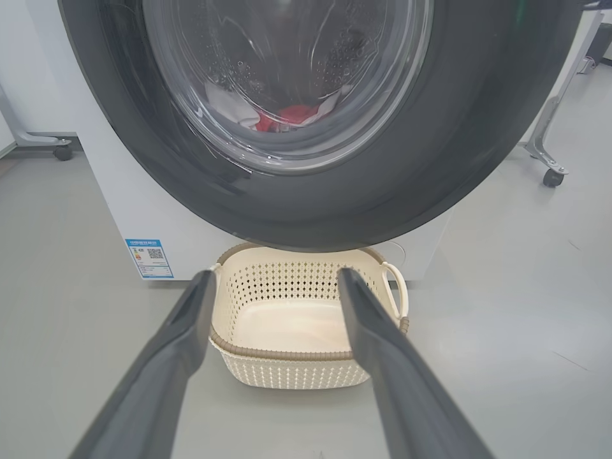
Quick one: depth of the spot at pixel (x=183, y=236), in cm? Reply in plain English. From where the picture was taken, the spot at pixel (x=183, y=236) is about 52.4 cm away.
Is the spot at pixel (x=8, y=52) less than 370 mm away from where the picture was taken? no
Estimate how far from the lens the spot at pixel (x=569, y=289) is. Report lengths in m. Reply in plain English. Looking through the camera, the spot at pixel (x=569, y=289) is about 0.704 m away.
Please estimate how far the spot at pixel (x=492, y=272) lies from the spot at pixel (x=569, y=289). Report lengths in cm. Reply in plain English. The spot at pixel (x=492, y=272) and the spot at pixel (x=569, y=289) sit about 15.7 cm from each other.
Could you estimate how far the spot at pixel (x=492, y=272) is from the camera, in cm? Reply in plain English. From where the picture was taken, the spot at pixel (x=492, y=272) is about 72.6 cm away.
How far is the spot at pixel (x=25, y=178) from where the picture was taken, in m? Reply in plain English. In this image, the depth of the spot at pixel (x=25, y=178) is roughly 0.899 m.
